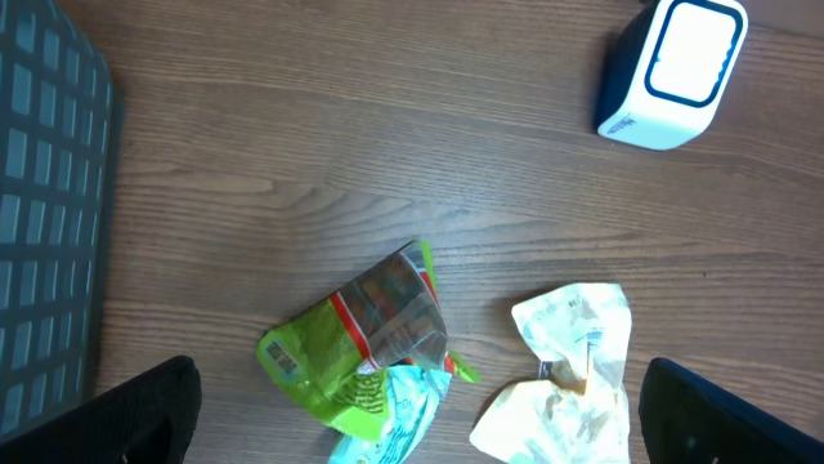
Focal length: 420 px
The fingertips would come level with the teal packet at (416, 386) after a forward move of 18.1 centimeters.
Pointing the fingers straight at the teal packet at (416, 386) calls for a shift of 0.2 centimeters right and 19.0 centimeters down.
